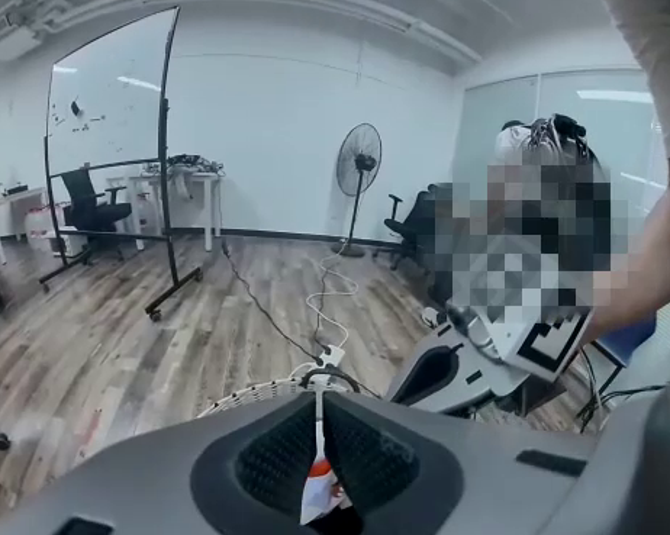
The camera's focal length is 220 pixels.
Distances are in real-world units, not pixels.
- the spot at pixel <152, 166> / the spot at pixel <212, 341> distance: 192 cm
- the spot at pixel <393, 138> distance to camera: 250 cm
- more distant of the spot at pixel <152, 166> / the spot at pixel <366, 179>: the spot at pixel <366, 179>
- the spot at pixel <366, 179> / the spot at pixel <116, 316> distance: 255 cm
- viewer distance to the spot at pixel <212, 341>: 93 cm
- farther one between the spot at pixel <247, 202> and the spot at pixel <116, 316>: the spot at pixel <247, 202>
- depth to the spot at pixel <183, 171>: 152 cm
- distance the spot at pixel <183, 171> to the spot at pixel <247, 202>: 92 cm
